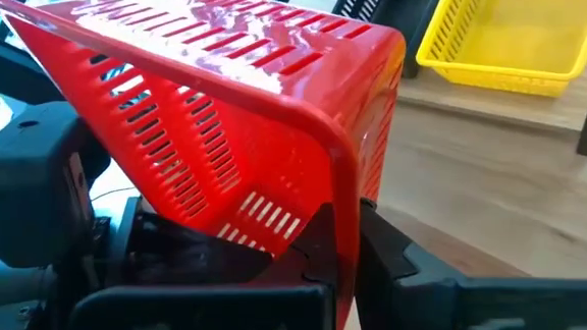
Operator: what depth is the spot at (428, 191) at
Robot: 0.34 metres
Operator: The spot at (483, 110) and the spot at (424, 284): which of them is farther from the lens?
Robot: the spot at (483, 110)
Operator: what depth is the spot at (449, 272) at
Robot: 0.06 metres
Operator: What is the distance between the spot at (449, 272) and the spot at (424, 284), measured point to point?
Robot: 0.01 metres
